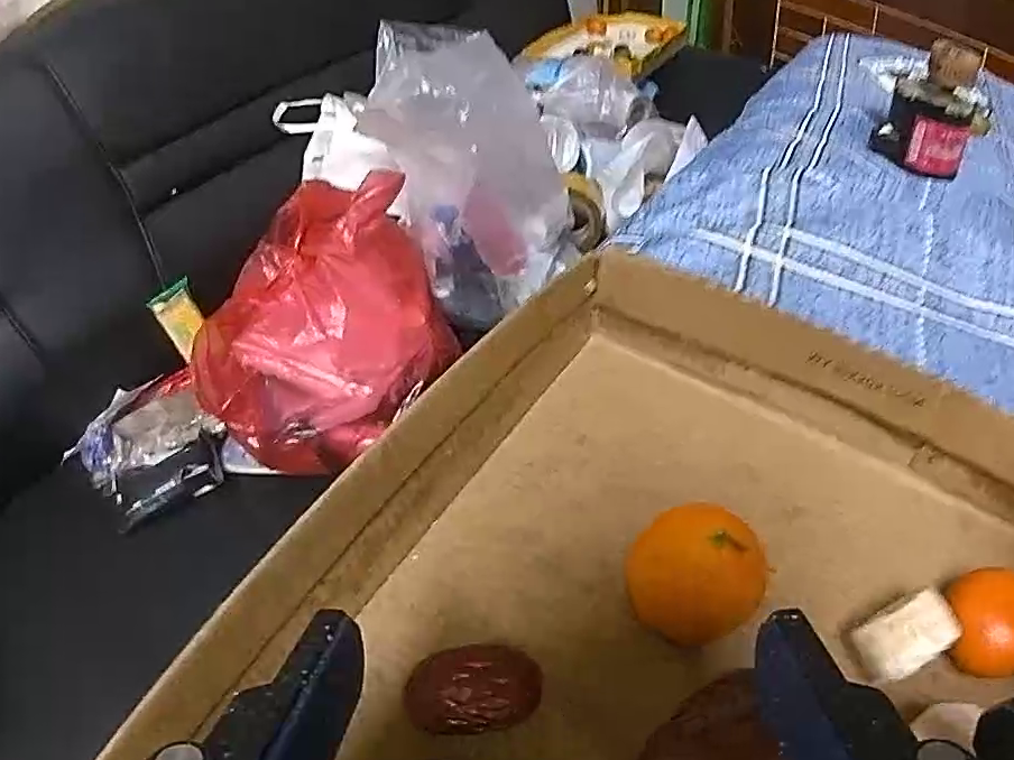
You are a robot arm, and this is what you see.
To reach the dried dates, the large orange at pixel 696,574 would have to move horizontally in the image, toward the left.
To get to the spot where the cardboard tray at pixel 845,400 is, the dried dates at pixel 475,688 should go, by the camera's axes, 12 centimetres right, 7 centimetres up and 7 centimetres forward.
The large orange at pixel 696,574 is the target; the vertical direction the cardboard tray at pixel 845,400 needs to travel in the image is down.
